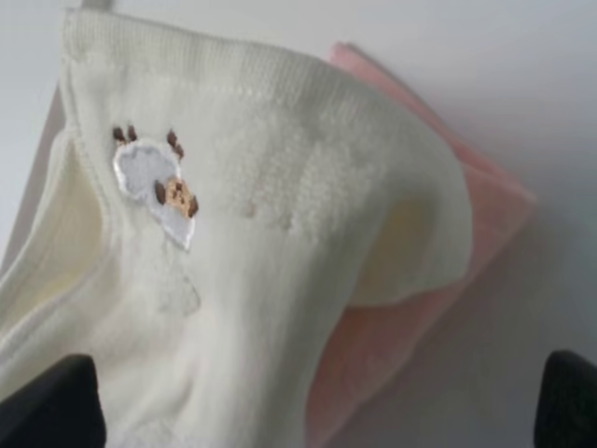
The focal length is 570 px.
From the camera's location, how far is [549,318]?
0.668 feet

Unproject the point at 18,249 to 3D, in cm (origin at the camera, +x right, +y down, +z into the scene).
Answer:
(-16.8, 1.4, 34.2)

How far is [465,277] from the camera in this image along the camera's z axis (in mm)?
217

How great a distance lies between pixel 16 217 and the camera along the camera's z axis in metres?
0.348

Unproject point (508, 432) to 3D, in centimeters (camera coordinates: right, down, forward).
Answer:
(7.5, 7.4, 20.7)

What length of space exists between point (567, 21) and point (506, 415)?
0.145 metres

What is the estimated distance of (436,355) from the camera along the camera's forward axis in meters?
0.222

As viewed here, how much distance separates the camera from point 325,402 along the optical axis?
0.779 ft

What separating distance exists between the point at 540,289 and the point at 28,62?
0.326 m

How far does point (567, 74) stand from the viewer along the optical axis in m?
0.207

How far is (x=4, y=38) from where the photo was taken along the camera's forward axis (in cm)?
37.6

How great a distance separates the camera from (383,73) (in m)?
0.243

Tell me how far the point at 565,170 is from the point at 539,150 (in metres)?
0.012

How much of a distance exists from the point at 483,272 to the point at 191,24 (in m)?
0.194

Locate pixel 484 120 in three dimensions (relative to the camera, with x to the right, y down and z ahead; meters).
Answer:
(0.071, -0.040, 0.220)

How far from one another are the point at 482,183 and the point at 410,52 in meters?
0.064

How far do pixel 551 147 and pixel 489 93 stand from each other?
1.25 inches

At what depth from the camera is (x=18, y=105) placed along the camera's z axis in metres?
0.363
